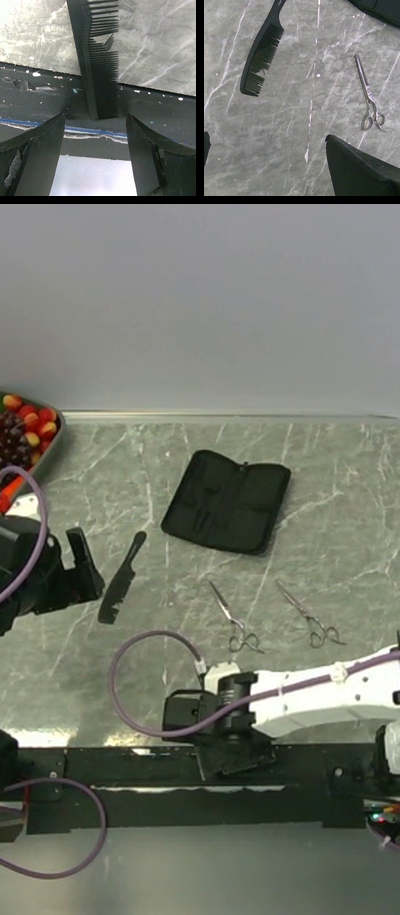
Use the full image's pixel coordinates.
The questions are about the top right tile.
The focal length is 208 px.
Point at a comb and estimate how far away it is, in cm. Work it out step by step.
Location: (264, 47)
Opposite edges: (257, 35), (279, 43)
Apparent span = √((279 - 257)² + (43 - 35)²) = 23 px
True span ≈ 3.5 cm
Distance from the camera = focal length × true span / apparent span = 208 × 3.5 / 23 = 31.7 cm
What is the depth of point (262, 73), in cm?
31.8
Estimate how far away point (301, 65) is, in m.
0.336
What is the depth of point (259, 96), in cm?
32.1
